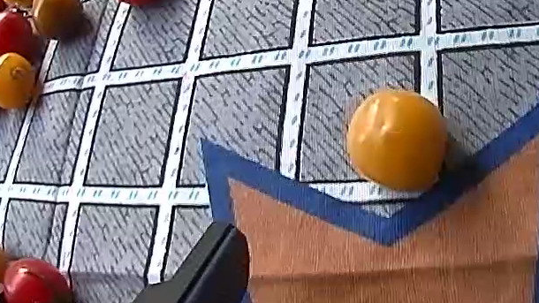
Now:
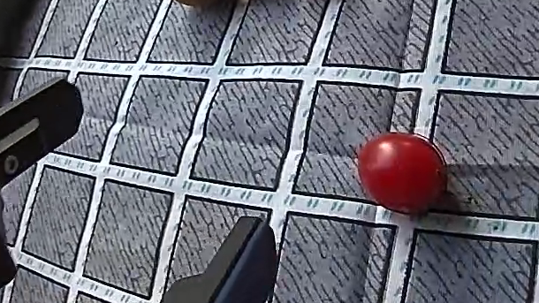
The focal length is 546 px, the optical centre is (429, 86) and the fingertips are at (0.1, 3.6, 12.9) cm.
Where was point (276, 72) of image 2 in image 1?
out of view
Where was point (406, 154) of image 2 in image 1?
[27, 270]
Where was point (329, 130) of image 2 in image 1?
[13, 241]
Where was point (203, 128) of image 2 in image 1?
out of view
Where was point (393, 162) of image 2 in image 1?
[20, 277]
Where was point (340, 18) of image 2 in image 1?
[27, 137]
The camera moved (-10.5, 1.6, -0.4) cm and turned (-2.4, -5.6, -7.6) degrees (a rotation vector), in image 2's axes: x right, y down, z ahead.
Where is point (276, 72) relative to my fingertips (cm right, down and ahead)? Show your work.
Match in image 1: out of view, so can't triangulate
Estimated depth ~ 17.6 cm
Right of the camera ~ -5.1 cm
Down from the camera ~ -0.5 cm
Offset = (right, down, depth) - fingertips = (-5.1, -0.5, 17.6) - (0.1, 3.6, 12.9) = (-5.2, -4.1, 4.7) cm
Between the fingers? no
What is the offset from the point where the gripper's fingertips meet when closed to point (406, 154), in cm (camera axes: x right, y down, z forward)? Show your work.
Match in image 1: (27, 270)
Lens distortion: too large to triangulate
Estimated depth ~ 13.7 cm
Right of the camera = (x - centre x) * depth / focal length = (406 - 429) * 13.7 / 546 = -0.6 cm
Down from the camera = (y - centre y) * depth / focal length = (154 - 86) * 13.7 / 546 = 1.7 cm
Offset = (right, down, depth) - fingertips = (-0.6, 1.7, 13.7) - (0.1, 3.6, 12.9) = (-0.7, -1.9, 0.8) cm
Between the fingers? maybe
